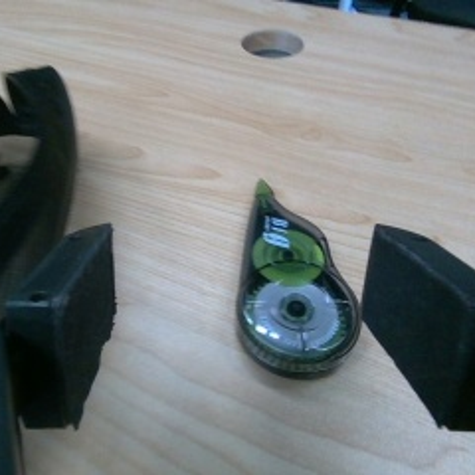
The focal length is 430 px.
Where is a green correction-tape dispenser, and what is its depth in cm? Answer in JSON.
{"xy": [297, 301], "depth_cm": 17.1}
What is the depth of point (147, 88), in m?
0.31
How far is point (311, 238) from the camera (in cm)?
19.3
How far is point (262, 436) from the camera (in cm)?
15.2
